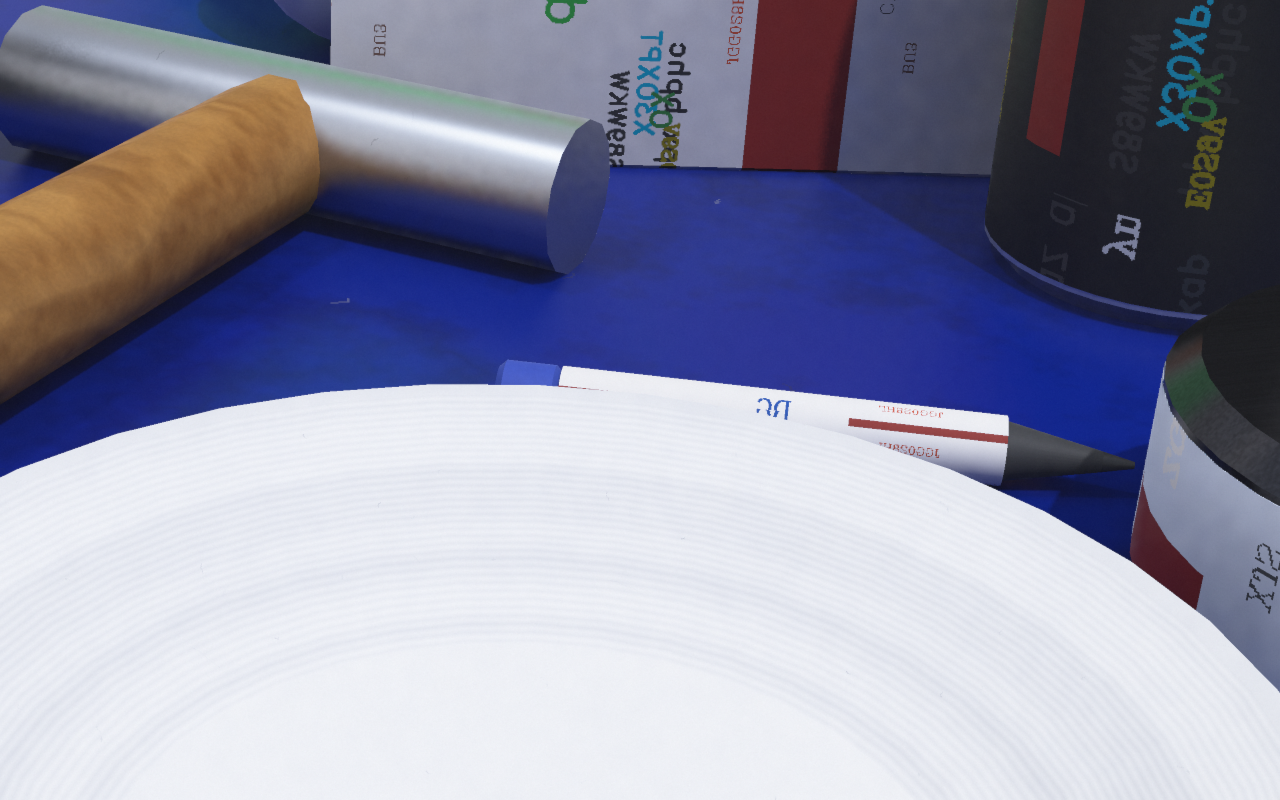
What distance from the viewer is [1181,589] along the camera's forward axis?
28.3 centimetres

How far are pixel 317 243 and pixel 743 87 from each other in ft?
0.300

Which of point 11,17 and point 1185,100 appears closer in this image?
point 1185,100

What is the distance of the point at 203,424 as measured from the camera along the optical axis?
0.921 ft

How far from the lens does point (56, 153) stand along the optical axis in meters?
0.411

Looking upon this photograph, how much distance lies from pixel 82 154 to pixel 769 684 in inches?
7.77

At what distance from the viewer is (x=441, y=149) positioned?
0.377 meters

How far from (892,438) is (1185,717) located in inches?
3.42

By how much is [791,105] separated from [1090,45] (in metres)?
0.078

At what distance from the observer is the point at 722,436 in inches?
11.47

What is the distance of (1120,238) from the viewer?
1.235 ft

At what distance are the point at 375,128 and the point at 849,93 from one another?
101 mm

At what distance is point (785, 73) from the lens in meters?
0.430

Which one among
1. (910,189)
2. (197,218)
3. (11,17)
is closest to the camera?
(197,218)

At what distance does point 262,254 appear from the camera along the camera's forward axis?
38.5 centimetres

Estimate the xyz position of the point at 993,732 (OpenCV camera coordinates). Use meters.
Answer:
(0.040, 0.038, 0.254)

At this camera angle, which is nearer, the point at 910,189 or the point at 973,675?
the point at 973,675

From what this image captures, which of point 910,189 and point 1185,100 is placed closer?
point 1185,100

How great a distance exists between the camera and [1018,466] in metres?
0.323

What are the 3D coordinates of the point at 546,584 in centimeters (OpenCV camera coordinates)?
(-1.2, 2.3, 27.9)

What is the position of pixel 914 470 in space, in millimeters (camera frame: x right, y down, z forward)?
(35, 9, 284)

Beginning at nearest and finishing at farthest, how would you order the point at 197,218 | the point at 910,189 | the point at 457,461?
1. the point at 457,461
2. the point at 197,218
3. the point at 910,189

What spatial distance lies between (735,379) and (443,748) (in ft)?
0.379
